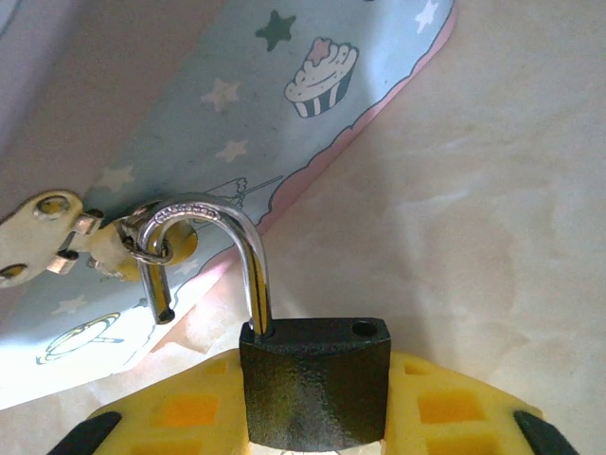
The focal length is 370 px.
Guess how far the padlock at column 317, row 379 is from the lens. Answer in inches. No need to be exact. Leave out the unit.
3
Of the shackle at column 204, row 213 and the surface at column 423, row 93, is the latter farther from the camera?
yes
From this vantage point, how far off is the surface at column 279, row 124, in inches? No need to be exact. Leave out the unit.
3
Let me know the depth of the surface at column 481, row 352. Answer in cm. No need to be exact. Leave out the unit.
8
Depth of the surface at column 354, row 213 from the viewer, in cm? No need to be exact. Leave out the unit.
10
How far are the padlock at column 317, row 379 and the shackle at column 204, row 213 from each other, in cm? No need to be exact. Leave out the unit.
4
